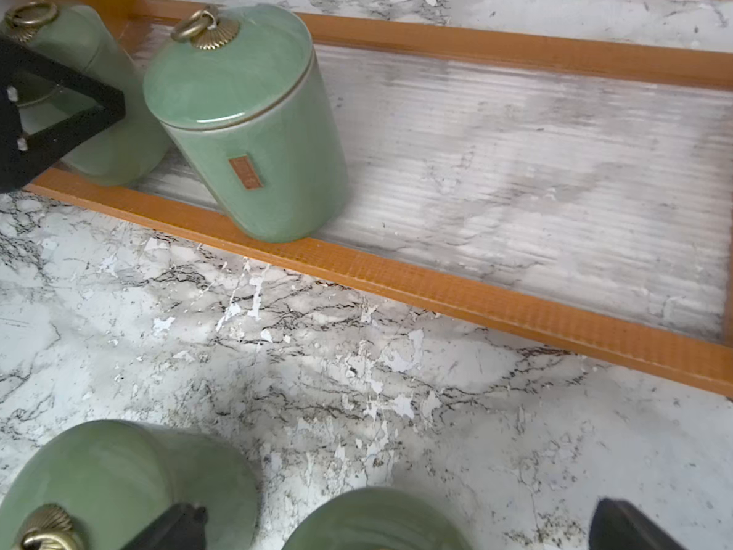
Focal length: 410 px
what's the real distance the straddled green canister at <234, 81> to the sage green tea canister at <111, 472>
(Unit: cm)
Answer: 14.8 cm
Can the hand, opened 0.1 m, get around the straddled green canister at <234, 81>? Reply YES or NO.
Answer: YES
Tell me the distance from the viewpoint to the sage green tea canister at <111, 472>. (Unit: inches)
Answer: 5.9 in
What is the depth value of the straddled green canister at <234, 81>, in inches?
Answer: 6.7 in
